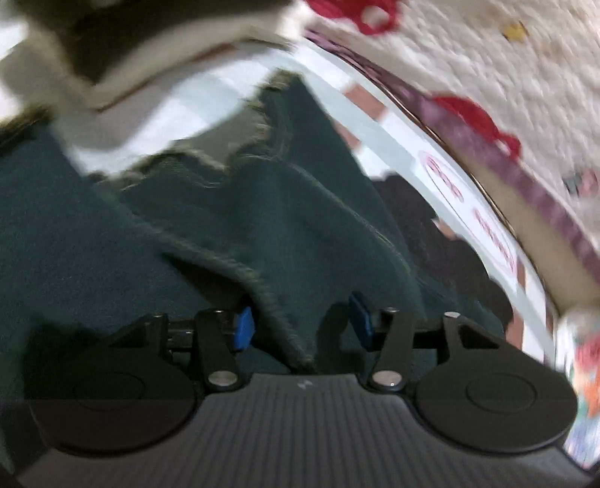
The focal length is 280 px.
Distance of point (x=221, y=391) from the lens?
=> around 2.3 inches
Give the depth of point (x=488, y=47) relative to the camera.
=> around 11.1 inches
I'd like the distance from the camera to point (x=469, y=167).
=> around 17.3 inches
